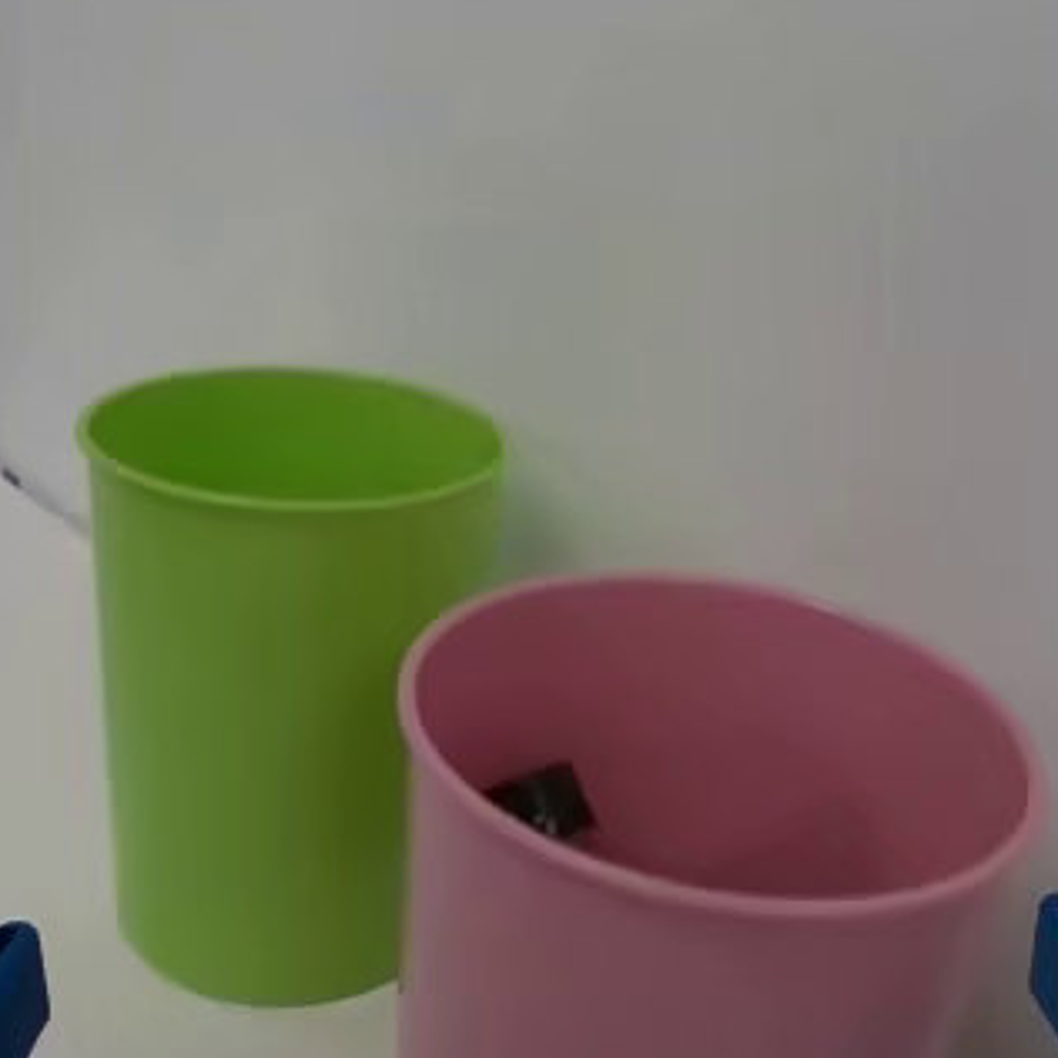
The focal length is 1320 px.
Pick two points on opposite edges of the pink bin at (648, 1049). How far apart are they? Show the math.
True size ≈ 13.9 cm
Opposite edges: (403, 1045), (945, 1055)
Size in the image = √((945 − 403)² + (1055 − 1045)²) = 542 px
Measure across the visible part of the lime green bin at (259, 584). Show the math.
True size ≈ 26.1 cm
Opposite edges: (284, 373), (337, 996)
Size in the image = √((337 − 284)² + (996 − 373)²) = 625 px
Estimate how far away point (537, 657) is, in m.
0.398
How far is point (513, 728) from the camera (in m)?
0.402
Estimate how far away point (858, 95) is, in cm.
42.6
